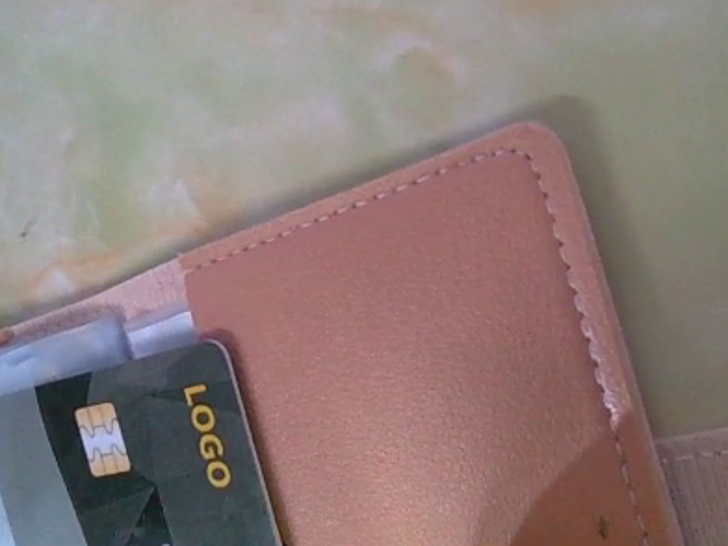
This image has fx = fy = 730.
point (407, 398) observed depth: 9.8 centimeters
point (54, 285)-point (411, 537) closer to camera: point (411, 537)
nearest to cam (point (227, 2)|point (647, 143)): point (647, 143)
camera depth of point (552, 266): 8.7 centimeters
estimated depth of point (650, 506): 8.3 centimeters
